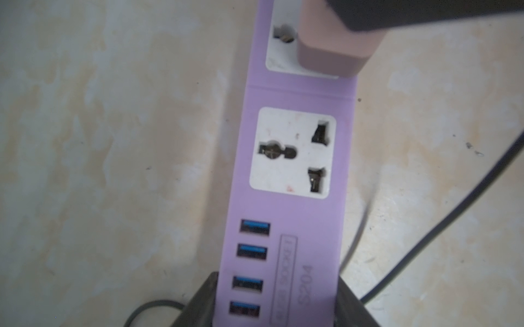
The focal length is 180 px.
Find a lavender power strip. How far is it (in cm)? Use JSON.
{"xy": [282, 240], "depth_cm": 7.2}
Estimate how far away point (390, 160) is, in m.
0.098
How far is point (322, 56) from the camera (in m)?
0.064
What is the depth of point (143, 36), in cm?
10.5
